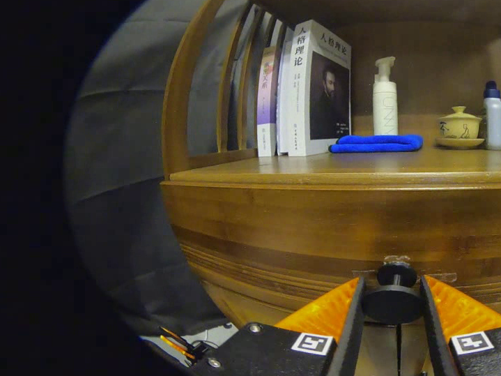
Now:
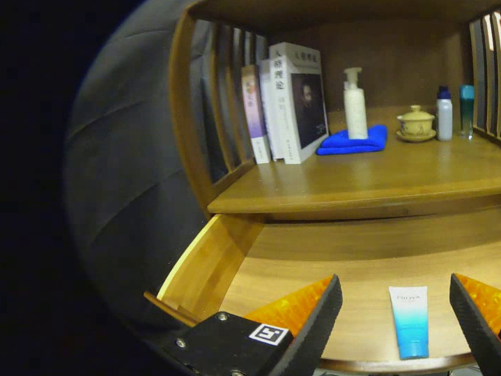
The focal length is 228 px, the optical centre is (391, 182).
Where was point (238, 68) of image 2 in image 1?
[260, 50]
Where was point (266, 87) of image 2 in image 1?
[285, 67]
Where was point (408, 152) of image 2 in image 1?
[449, 157]
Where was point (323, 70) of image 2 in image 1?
[353, 67]
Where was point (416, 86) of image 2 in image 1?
[457, 93]
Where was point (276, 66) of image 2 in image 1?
[298, 42]
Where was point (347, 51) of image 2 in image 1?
[381, 51]
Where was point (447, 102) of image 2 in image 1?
[497, 101]
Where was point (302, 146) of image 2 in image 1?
[313, 136]
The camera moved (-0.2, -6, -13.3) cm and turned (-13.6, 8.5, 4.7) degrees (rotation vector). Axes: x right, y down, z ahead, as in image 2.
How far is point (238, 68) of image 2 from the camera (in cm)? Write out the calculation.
Match in image 1: (260, 50)
Lens distortion: too large to triangulate
Estimated depth ~ 31.5 cm
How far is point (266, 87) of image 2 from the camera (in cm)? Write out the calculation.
Match in image 1: (285, 67)
Lens distortion: too large to triangulate
Estimated depth ~ 34.7 cm
